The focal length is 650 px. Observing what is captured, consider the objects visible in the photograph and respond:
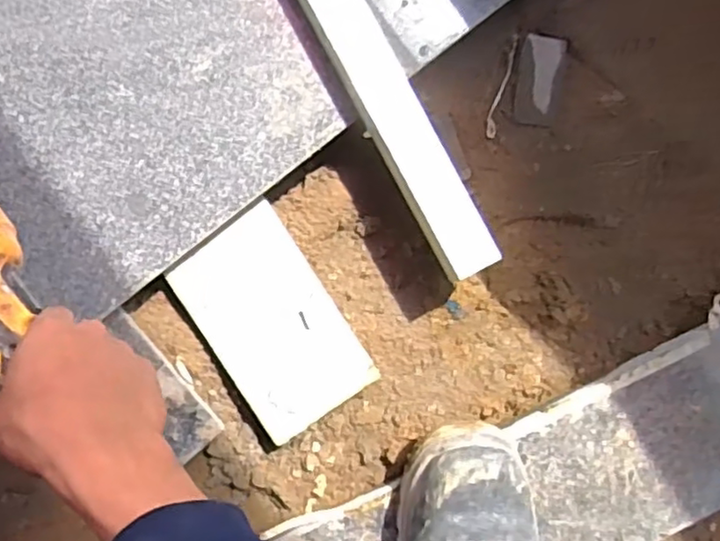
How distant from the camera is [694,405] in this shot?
58.7cm

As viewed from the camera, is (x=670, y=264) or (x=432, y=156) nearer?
(x=432, y=156)

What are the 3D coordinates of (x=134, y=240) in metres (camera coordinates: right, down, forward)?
(-0.173, -0.023, 0.491)

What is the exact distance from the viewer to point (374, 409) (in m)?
0.560

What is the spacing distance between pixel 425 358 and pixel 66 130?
345mm

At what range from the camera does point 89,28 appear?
489 millimetres

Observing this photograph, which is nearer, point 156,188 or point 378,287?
point 156,188

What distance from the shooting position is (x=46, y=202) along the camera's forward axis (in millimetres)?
479

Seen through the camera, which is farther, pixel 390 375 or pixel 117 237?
pixel 390 375

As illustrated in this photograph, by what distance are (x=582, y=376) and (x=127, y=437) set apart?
0.414 metres

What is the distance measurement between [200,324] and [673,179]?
44.1 cm

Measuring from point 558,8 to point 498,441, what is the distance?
0.381m

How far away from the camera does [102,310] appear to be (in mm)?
486

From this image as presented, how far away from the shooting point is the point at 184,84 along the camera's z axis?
1.643 feet

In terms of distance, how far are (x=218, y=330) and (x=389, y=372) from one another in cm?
15.1

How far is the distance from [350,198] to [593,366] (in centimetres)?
26.2

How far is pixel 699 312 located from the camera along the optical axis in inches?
23.66

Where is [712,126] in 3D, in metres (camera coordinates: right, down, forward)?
(0.322, -0.132, 0.622)

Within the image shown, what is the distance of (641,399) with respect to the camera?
57.9cm

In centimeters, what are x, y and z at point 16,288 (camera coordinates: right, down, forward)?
(-21.0, 1.1, 38.4)

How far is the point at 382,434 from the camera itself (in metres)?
0.559
